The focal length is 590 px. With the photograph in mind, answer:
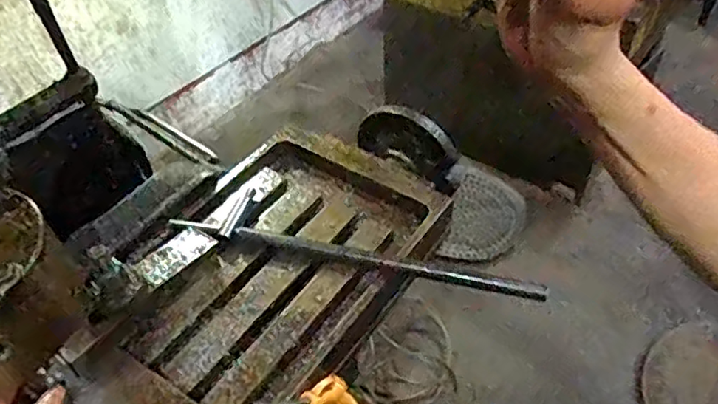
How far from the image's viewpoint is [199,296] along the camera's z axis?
0.58 meters

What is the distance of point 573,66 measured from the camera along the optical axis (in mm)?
287

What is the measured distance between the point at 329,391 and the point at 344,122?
6.063ft

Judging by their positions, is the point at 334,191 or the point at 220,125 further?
the point at 220,125

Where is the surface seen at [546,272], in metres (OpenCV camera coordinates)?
(0.565, 0.214, 1.769)

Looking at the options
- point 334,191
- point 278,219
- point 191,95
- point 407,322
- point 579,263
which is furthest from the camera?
point 191,95

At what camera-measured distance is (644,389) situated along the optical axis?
1.40 meters

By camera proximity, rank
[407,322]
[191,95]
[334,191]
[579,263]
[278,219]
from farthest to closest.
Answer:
[191,95] > [579,263] > [407,322] > [334,191] > [278,219]

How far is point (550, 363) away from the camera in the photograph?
1.45 metres

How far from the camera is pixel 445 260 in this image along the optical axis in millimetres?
1679

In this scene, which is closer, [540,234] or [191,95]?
[540,234]

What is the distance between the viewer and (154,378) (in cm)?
49.4

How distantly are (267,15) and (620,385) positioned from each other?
164.3 centimetres

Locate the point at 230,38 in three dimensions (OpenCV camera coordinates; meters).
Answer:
(-0.446, -0.565, 2.054)

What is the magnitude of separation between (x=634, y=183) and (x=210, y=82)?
6.259 feet

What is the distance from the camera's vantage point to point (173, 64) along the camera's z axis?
189.7 cm

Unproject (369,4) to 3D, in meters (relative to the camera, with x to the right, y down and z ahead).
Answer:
(0.045, -0.817, 2.448)

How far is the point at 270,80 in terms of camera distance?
2318mm

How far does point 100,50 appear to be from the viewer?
1.67m

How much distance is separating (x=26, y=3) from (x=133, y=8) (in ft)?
1.01

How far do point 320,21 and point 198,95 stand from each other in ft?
2.15

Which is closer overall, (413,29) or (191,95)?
(413,29)

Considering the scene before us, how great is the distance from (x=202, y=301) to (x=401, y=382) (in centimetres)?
92.6
